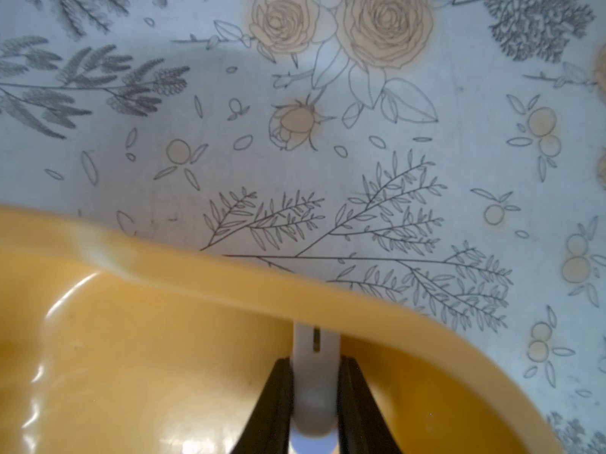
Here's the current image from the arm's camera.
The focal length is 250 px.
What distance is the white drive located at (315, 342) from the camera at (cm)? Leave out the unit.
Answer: 8.5
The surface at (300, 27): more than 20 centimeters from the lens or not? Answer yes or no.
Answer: no
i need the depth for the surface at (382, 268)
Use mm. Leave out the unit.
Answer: 104
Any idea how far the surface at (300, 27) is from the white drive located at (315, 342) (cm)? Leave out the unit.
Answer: 11.3
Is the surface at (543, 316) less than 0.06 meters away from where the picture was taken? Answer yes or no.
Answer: no
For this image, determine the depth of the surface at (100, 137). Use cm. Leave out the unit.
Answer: 10.4
